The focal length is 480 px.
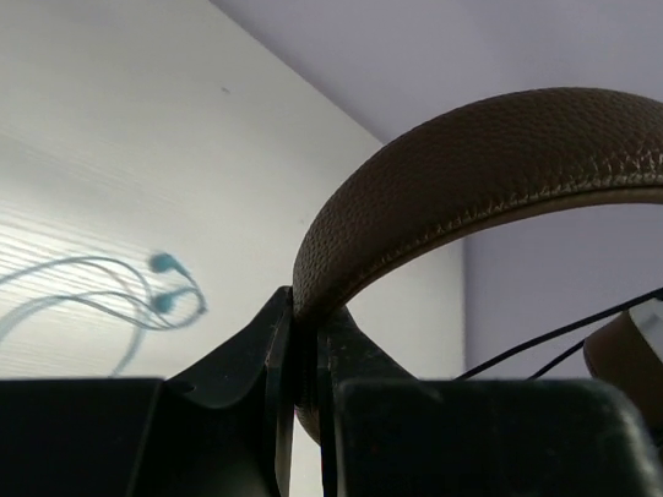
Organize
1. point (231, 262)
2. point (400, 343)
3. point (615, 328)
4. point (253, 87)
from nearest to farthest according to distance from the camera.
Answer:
point (615, 328), point (231, 262), point (253, 87), point (400, 343)

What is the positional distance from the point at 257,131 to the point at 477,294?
565 millimetres

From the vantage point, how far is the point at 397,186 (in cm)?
9.7

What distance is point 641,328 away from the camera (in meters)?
0.170

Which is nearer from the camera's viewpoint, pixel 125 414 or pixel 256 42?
pixel 125 414

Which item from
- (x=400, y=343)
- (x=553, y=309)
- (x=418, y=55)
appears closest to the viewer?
(x=418, y=55)

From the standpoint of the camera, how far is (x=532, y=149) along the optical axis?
8.8 centimetres

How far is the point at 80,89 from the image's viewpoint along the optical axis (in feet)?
1.263

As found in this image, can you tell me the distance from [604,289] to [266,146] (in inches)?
23.47

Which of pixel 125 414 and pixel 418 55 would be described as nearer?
pixel 125 414

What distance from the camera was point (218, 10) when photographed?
520 mm

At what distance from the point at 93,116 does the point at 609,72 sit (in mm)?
582

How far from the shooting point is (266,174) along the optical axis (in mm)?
542

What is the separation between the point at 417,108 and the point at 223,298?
1.306ft

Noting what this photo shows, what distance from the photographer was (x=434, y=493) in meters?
0.030

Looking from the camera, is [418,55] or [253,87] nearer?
[253,87]

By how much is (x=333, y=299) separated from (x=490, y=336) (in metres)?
0.837

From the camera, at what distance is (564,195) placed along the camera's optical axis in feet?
0.283

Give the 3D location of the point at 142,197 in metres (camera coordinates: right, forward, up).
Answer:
(-0.165, 0.416, 0.044)

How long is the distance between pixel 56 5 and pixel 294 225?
30.9cm

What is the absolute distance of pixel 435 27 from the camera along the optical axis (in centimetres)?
53.8

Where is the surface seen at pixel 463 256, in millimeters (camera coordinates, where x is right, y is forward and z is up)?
(258, 939, -15)

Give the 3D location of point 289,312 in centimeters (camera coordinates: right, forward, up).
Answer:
(-1.0, 12.0, -1.6)
